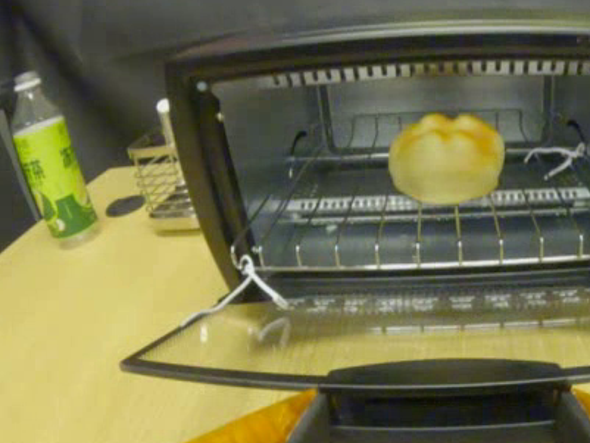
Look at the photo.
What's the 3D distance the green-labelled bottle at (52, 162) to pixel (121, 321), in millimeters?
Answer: 209 mm
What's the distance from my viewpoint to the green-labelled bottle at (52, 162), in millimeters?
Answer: 450 mm
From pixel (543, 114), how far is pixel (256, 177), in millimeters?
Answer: 274 mm
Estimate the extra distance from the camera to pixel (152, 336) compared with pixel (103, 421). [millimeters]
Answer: 71 mm
